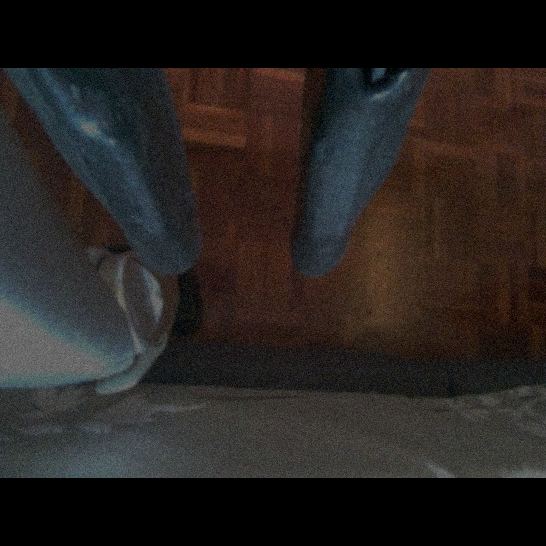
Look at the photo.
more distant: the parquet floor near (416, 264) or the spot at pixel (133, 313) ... The parquet floor near (416, 264).
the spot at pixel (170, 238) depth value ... 7.9 centimetres.
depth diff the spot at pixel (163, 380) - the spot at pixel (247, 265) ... -32.4 centimetres.
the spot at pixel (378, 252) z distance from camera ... 69.4 centimetres.
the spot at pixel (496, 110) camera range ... 78.2 centimetres.
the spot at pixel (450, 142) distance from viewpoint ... 74.7 centimetres.
